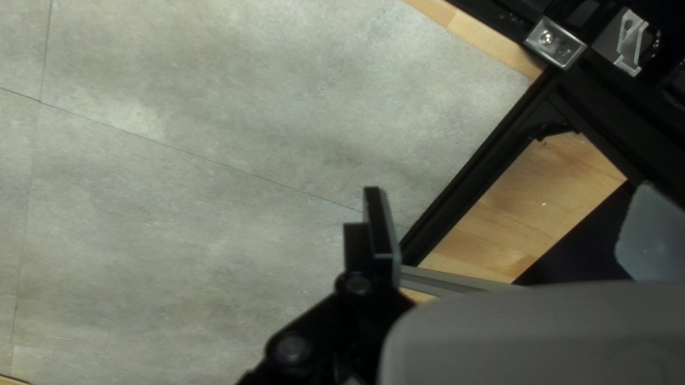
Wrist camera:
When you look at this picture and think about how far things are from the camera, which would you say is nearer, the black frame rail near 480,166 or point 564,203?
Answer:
The black frame rail near 480,166
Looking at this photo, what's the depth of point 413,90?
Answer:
31.4 centimetres
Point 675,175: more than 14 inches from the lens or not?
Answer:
Nope
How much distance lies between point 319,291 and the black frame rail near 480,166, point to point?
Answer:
21.0 centimetres
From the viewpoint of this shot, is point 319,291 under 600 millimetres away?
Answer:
Yep
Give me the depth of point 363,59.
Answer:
29.6 centimetres
